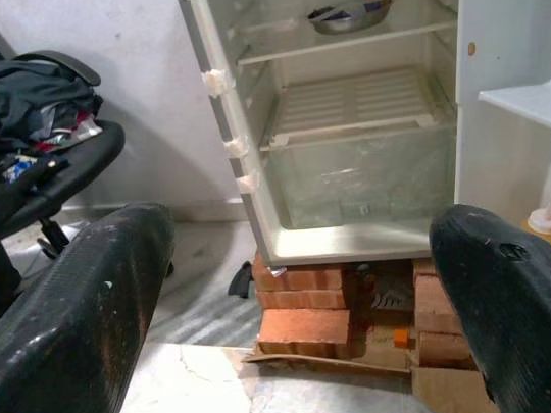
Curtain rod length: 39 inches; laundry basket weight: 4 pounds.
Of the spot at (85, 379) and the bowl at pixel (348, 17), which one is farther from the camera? The bowl at pixel (348, 17).
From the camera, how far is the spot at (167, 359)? Approximately 103.0 centimetres.
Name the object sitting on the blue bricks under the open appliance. The bricks are reddish-orange, not blue; a fridge.
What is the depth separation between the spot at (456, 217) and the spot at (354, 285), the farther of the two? Approximately 89.8 centimetres.
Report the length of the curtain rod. 39 inches
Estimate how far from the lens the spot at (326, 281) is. Approximately 92.1 centimetres.
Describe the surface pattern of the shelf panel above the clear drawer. It has rows of raised parallel ribs or slats.
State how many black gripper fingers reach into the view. There are two black gripper fingers.
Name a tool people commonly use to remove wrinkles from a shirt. A clothes iron
